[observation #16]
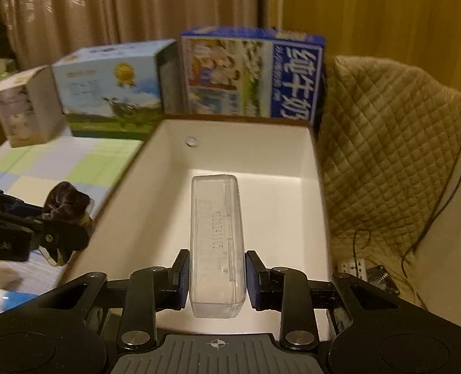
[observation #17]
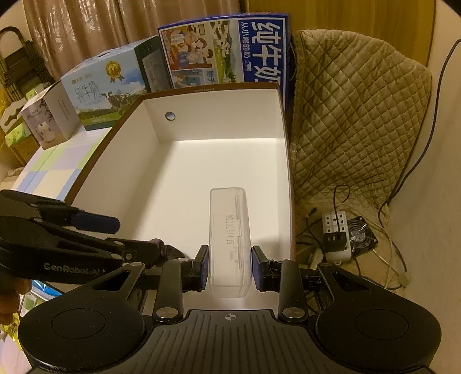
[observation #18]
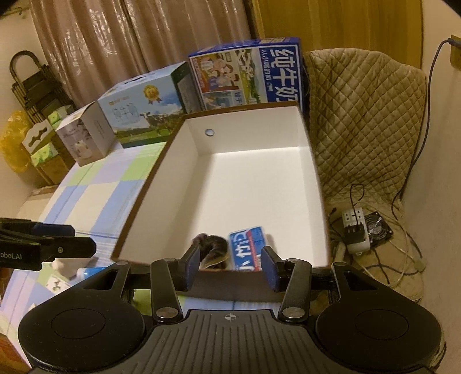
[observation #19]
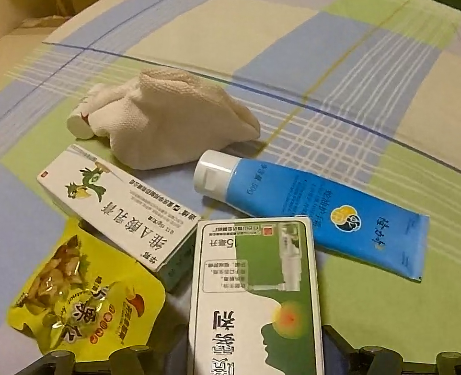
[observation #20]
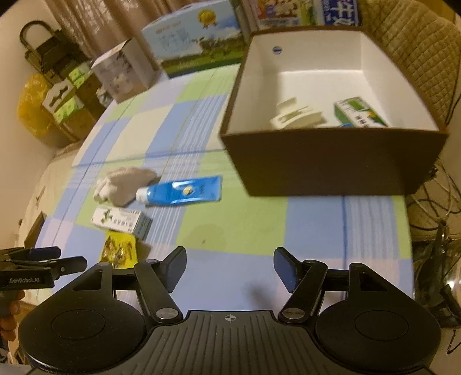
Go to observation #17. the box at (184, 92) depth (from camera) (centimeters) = 33.1
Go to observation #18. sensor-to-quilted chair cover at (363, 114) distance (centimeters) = 50.0
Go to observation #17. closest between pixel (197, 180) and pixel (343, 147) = pixel (197, 180)
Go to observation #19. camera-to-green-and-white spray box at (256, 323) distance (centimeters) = 12.5
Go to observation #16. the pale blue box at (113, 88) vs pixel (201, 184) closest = pixel (201, 184)
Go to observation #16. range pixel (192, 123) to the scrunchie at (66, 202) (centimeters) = 29.9
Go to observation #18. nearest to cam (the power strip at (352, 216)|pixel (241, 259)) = pixel (241, 259)
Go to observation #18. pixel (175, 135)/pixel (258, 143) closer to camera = pixel (175, 135)
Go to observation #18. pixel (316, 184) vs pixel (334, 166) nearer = pixel (316, 184)
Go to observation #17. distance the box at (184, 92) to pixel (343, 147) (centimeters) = 43.7
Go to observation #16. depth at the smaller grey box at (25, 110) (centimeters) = 54.7
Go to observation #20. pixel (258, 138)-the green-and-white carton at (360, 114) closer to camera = pixel (258, 138)
